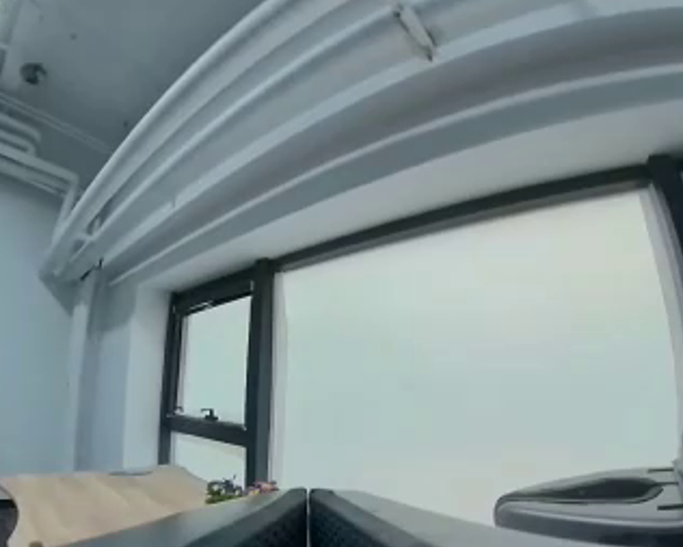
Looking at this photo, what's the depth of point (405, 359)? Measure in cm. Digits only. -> 119.7
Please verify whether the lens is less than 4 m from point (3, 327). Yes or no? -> Yes.
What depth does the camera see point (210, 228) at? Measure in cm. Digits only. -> 155.7
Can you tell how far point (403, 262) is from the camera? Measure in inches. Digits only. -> 52.3
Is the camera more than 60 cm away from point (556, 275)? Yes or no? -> Yes.
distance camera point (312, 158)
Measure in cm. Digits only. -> 127.0
